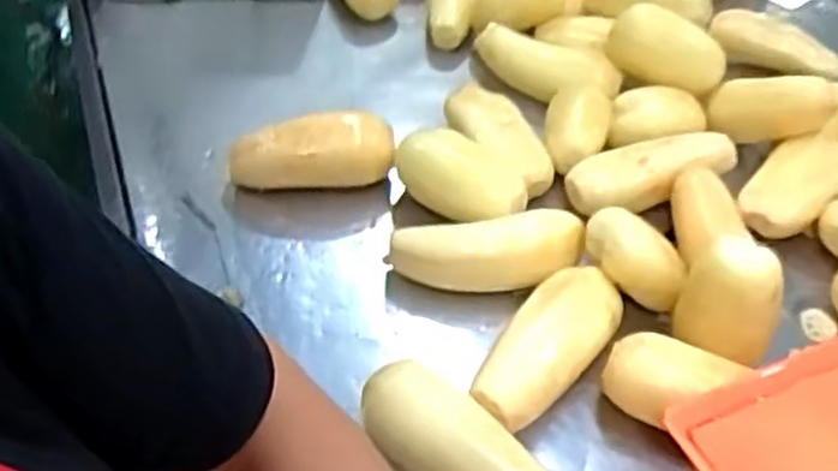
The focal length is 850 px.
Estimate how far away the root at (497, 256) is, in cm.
78.4
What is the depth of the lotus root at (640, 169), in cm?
87.3
